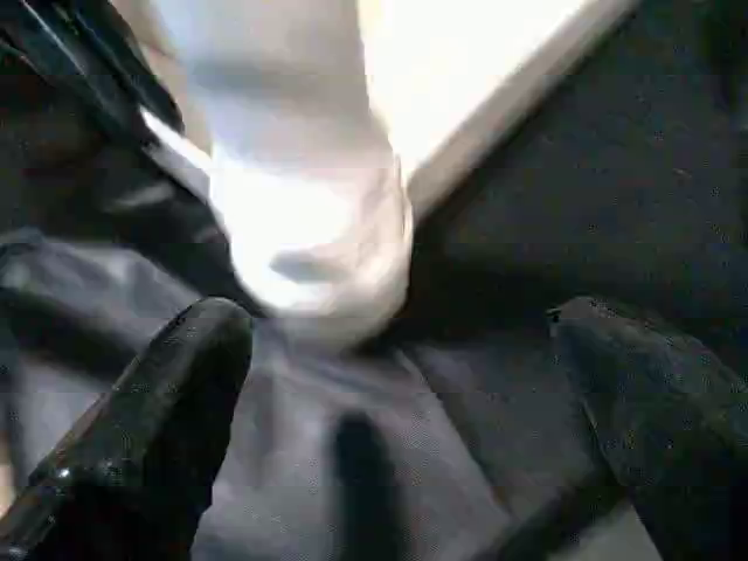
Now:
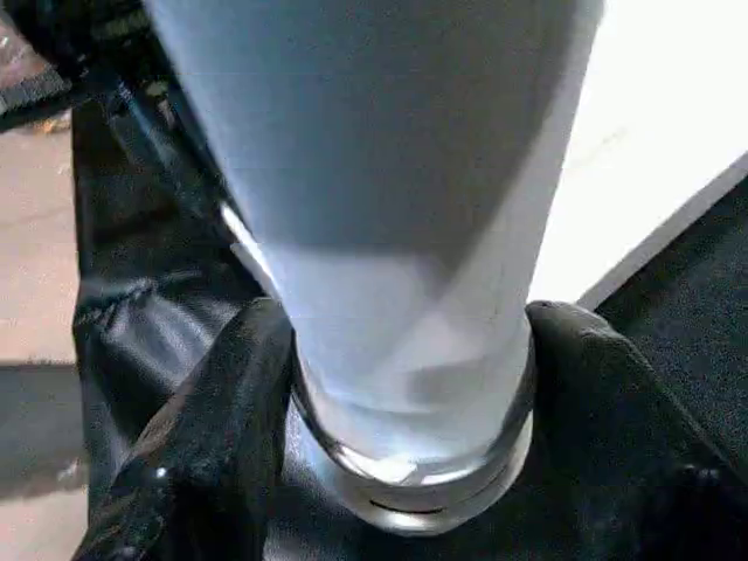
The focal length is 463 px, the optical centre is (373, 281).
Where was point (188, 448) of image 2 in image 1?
on the gripper
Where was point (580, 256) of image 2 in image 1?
[420, 150]
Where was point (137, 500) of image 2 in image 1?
on the gripper
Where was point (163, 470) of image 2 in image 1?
on the gripper
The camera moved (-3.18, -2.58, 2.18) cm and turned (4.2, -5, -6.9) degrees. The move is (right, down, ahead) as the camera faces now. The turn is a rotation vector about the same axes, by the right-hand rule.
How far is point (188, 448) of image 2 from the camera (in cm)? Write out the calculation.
Match in image 1: it moves with the camera, so can't triangulate
Estimated depth ≈ 5.8 cm
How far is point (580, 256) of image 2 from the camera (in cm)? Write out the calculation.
Match in image 1: (420, 150)
Lens distortion: small
Corrected for the turn = (420, 150) rotated by (-4.2, 5, 6.9) degrees = (473, 193)
Disparity in x = 473 − 580 = -107 px
Pixels from centre = 473 − 373 = 100 px
Depth = (focal length × move right − pixels from centre × move ahead) ÷ disparity = (463 × (-3.18) − 100 × 2.18) ÷ (-107) = (-1472.34 − 218) ÷ (-107) = -1690.34 ÷ (-107) = 15.8 cm
